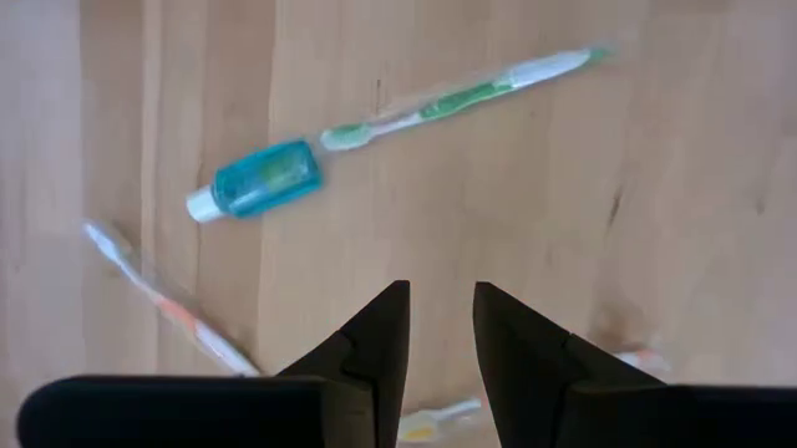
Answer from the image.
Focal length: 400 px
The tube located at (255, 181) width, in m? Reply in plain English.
Around 0.04 m, I'd say.
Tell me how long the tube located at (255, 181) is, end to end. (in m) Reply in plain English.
Probably 0.09 m.
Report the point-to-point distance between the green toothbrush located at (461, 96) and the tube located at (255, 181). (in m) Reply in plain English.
0.14 m
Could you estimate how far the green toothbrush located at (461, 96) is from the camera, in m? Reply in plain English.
About 0.26 m from the camera.
